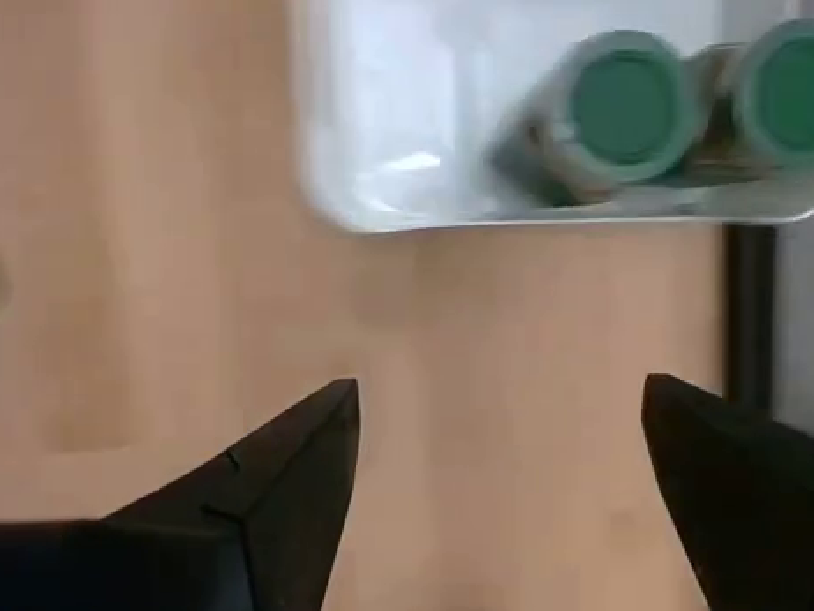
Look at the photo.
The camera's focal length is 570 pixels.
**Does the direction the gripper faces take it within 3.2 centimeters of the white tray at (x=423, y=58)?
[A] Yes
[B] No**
B

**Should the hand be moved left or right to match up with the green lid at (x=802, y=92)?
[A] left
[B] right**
B

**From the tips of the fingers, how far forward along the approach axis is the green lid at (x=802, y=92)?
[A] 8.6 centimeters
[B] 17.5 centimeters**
A

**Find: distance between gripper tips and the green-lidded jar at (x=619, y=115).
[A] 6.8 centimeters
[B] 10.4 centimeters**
B

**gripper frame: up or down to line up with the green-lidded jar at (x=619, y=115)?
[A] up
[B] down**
A

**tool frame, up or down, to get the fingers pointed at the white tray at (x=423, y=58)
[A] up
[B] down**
A

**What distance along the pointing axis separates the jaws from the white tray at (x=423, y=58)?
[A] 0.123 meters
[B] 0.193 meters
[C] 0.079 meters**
B

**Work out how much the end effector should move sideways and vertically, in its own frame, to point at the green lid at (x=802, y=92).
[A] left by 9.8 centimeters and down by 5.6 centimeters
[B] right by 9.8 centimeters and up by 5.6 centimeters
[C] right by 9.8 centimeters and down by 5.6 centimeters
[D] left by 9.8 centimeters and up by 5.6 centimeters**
B

